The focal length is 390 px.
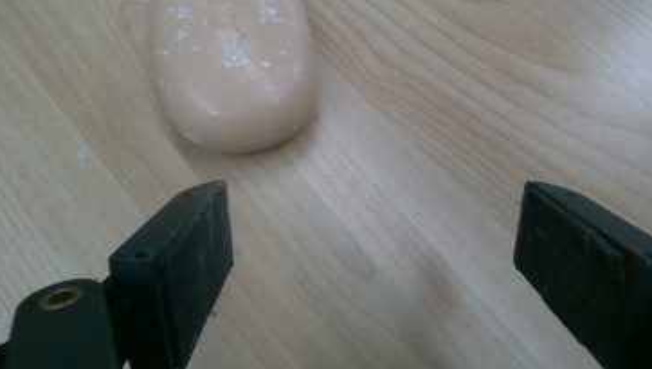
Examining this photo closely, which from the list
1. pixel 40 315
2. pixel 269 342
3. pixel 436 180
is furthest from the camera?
pixel 436 180

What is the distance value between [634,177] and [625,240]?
10.6cm

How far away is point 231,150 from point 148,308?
77 millimetres

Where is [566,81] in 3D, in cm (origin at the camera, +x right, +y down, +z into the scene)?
(10.2, -4.4, 16.1)

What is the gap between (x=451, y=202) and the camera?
141 mm

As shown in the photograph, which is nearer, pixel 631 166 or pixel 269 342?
pixel 269 342

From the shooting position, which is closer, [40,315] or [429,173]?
[40,315]

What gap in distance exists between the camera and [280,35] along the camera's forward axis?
135 mm

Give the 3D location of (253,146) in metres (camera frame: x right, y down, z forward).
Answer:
(-0.025, -0.013, 0.135)

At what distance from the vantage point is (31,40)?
0.542ft

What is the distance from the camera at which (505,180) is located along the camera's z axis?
144 millimetres

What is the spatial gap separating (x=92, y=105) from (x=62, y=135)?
16mm

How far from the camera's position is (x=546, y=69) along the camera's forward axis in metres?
0.163

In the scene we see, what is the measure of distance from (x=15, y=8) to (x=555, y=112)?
0.757 feet

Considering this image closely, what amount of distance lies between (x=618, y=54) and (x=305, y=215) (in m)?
0.156

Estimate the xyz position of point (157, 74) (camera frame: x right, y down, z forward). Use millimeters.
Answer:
(-57, -38, 136)

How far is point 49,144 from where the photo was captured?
0.148 metres

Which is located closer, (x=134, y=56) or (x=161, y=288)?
(x=161, y=288)

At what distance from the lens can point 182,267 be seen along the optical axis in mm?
71

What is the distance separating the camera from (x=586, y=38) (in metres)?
0.170

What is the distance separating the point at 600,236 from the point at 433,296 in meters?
0.068

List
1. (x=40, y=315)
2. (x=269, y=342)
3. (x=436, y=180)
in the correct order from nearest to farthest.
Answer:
(x=40, y=315) < (x=269, y=342) < (x=436, y=180)

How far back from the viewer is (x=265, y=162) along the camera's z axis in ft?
0.479
